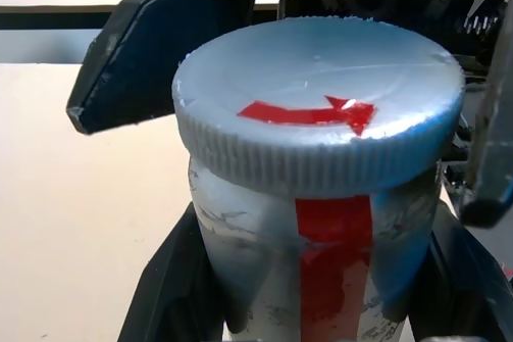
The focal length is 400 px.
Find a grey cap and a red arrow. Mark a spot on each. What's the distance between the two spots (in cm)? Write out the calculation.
Grey cap: at (303, 106), depth ≈ 7.1 cm
Red arrow: at (351, 111), depth ≈ 6.9 cm
Difference across the image ≈ 0.8 cm
Depth difference = 7.1 - 6.9 = 0.2 cm
Distance = sqrt(difference across the image^2 + depth difference^2) = sqrt(0.8^2 + 0.2^2) = 0.8 cm
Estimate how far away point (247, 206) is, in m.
0.075
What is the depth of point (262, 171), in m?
0.068
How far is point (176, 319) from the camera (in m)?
0.085
